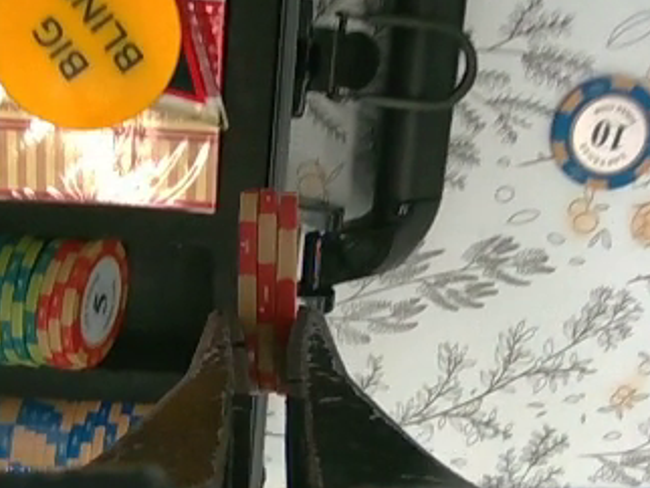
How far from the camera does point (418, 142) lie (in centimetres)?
25.7

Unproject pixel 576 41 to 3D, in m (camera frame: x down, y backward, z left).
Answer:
(-0.070, -0.275, -0.086)

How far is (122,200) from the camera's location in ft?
0.708

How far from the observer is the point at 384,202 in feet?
0.860

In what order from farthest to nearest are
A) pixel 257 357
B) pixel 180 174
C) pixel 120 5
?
pixel 180 174, pixel 120 5, pixel 257 357

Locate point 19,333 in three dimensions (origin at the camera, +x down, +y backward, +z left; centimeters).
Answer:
(2.5, -21.6, 8.5)

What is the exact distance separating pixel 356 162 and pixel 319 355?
0.557 ft

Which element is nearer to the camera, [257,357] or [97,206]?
[257,357]

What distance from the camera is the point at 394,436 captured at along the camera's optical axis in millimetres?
88

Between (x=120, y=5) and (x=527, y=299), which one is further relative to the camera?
(x=527, y=299)

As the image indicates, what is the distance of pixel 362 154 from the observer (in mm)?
279

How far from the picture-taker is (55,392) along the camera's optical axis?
0.239 metres

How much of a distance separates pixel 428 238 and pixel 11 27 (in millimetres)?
161

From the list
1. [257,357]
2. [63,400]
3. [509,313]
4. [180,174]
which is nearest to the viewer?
[257,357]

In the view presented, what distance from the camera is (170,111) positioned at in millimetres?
202

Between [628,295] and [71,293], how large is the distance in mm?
202

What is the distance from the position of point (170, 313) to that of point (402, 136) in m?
0.093

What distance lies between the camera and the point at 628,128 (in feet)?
0.925

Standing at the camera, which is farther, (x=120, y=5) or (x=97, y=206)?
(x=97, y=206)

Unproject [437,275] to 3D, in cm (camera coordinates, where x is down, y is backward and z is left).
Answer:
(1.1, -29.4, -4.1)

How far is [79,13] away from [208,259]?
0.262 ft

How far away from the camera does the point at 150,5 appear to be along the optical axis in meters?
0.190

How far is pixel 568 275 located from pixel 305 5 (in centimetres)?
14.7
